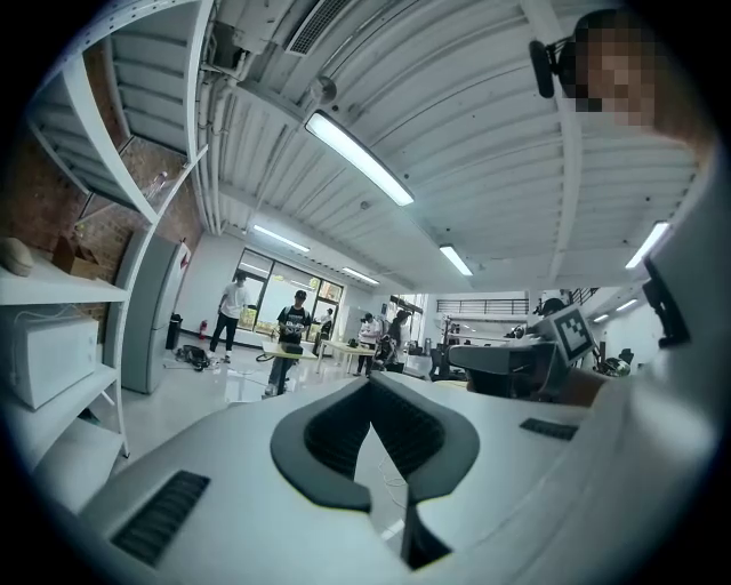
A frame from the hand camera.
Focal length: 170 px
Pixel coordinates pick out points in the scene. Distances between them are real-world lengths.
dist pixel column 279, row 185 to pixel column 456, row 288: 4.45 m.
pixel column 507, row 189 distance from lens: 1.42 m.
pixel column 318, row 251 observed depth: 4.28 m.
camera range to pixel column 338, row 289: 5.73 m.
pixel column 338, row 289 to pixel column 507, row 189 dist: 5.11 m.
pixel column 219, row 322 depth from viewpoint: 2.50 m.
